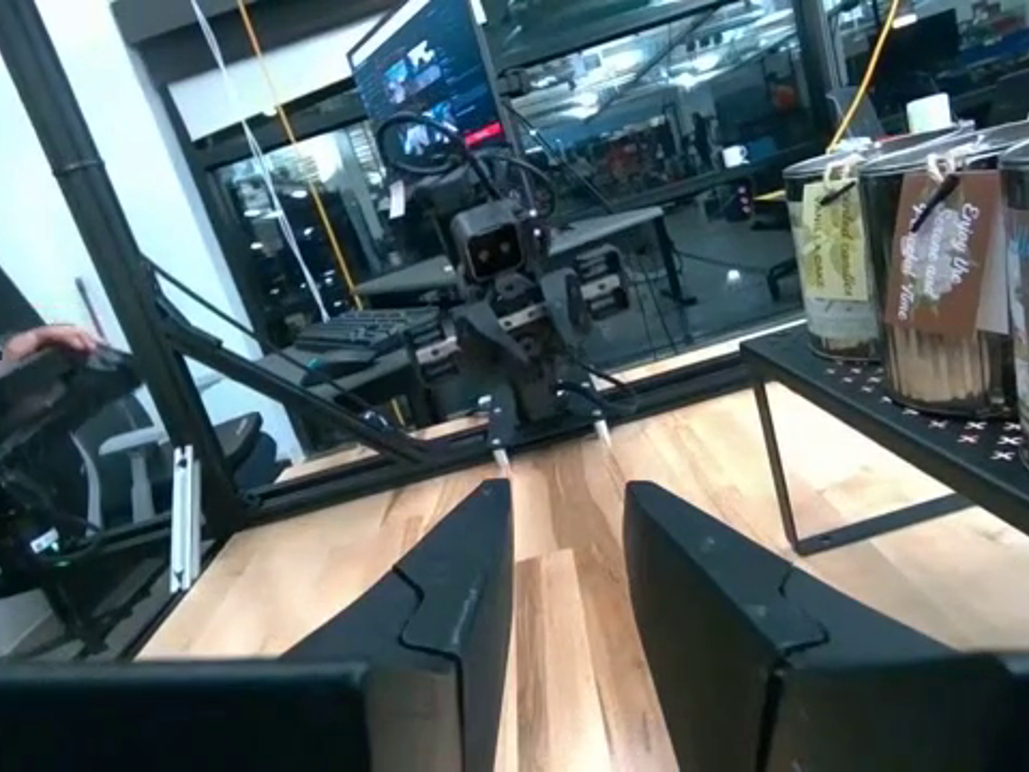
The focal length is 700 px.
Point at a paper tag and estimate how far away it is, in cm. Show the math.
Pixel: (935, 297)
Opposite edges: (945, 198), (945, 333)
Span in pixels = 333 − 198 = 135 px
True span ≈ 4.5 cm
Depth = focal length × true span / span in pixels = 700 × 4.5 / 135 = 23.3 cm
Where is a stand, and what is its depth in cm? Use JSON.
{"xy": [963, 451], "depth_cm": 22.6}
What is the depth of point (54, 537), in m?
0.842
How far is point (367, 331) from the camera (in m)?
1.310
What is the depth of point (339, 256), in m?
3.451
